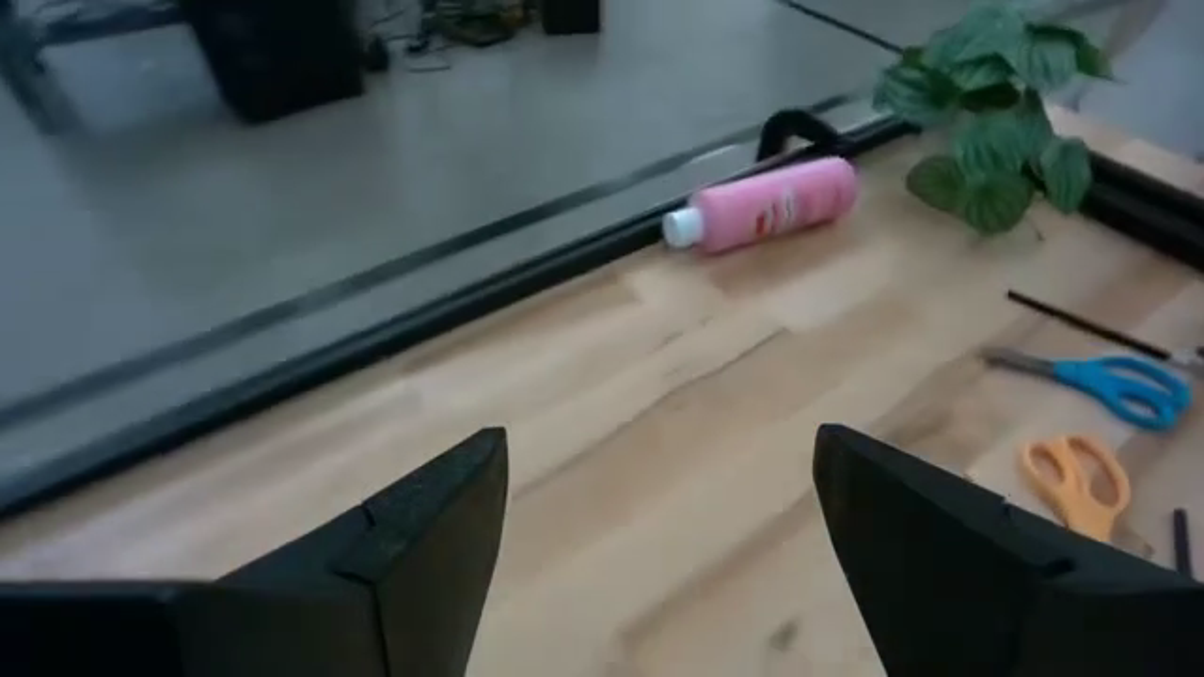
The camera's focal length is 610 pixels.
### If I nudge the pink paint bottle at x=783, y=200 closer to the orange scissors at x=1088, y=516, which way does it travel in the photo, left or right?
right

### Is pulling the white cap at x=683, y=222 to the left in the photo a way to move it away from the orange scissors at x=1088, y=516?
yes

